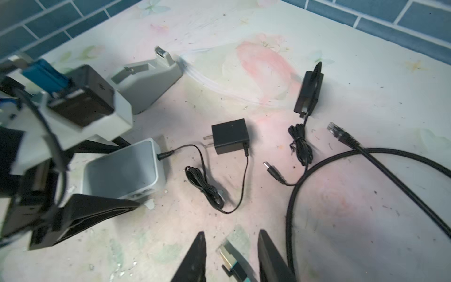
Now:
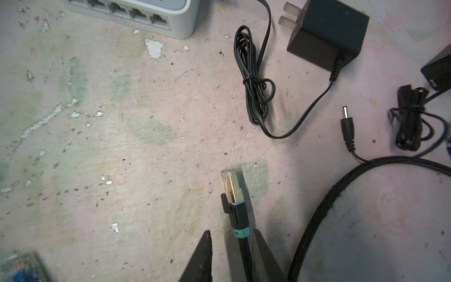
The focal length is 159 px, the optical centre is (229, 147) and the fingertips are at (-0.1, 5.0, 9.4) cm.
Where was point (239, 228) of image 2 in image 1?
[242, 280]
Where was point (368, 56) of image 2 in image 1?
[262, 125]
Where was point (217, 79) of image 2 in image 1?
[189, 196]
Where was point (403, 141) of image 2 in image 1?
[302, 161]
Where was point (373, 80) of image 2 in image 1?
[272, 135]
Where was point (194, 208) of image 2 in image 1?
out of view
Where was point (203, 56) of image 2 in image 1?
[176, 189]
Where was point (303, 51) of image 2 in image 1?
[226, 150]
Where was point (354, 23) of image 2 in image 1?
[238, 127]
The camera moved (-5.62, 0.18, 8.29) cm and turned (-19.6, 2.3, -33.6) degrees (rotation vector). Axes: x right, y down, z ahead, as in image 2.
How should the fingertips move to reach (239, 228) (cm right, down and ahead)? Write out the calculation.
Same point in image 1: (242, 280)
Lens distortion: small, but non-square pixels can throw off triangulation
Depth: about 10.8 cm
Right of the camera: about 0.7 cm
Down from the camera: about 5.2 cm
From the fingertips = (right, down, depth) - fingertips = (0.7, 5.2, 10.8) - (-0.1, 5.0, 9.4) = (0.8, 0.2, 1.4) cm
Between the fingers? maybe
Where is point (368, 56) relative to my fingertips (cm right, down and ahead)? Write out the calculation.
Same point in image 1: (262, 125)
Lens distortion: small
Without the rotation = (262, 125) rotated by (19.6, -2.3, 33.6) degrees = (282, 91)
Shift in x = 282 - 368 = -86 px
Pixels from centre = 282 - 229 = 53 px
Depth = (focal length * move right - pixels from centre * move ahead) / shift = (159 * (-5.62) - 53 * 8.29) / (-86) = (-893.58 - 439.37) / (-86) = -1332.95 / (-86) = 15.5 cm
Right of the camera: about 13.6 cm
Down from the camera: about -8.4 cm
From the fingertips = (right, down, depth) - fingertips = (13.6, -8.4, 15.5) - (-0.1, 5.0, 9.4) = (13.7, -13.4, 6.1) cm
Between the fingers? no
